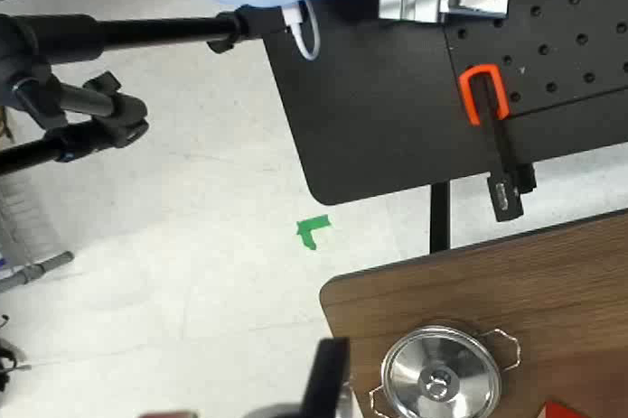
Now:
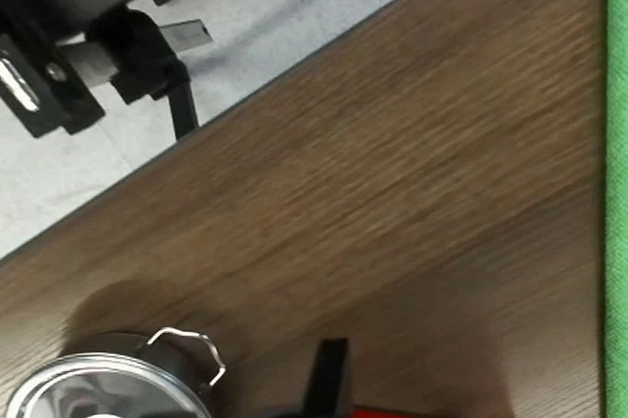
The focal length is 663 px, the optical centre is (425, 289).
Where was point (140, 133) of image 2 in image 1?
hidden
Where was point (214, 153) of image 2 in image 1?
[558, 244]
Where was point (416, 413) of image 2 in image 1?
out of view
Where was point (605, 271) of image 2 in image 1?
out of view
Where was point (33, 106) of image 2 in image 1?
[496, 203]
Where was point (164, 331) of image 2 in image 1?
[484, 329]
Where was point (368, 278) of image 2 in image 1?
[616, 339]
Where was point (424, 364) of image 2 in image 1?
out of view
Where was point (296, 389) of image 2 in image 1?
[544, 388]
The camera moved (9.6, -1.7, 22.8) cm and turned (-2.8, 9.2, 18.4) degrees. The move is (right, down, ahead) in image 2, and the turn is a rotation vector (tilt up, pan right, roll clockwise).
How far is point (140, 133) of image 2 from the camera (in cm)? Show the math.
Same point in image 1: hidden, so can't triangulate
Depth ~ 107.8 cm
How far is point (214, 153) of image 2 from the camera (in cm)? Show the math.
Same point in image 1: (558, 244)
Lens distortion: small
Without the rotation = (558, 244) rotated by (2.8, -9.2, -18.4) degrees = (426, 190)
Disparity in x = 426 - 214 = 212 px
Pixels from centre = 426 - 425 = 1 px
Depth = (focal length * move right - pixels from centre * move ahead) / disparity = (663 * 9.6 - 1 * 22.8) / 212 = (6364.8 - 22.8) / 212 = 6342 / 212 = 29.9 cm
